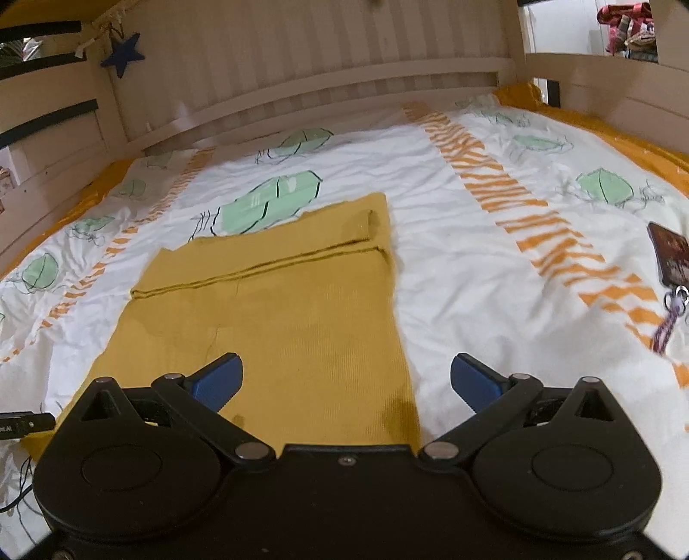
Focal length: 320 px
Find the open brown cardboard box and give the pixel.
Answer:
I'd need a view that shows the open brown cardboard box, and this one doesn't.
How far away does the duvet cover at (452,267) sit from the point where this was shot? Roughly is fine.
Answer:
Somewhere near 12 inches.
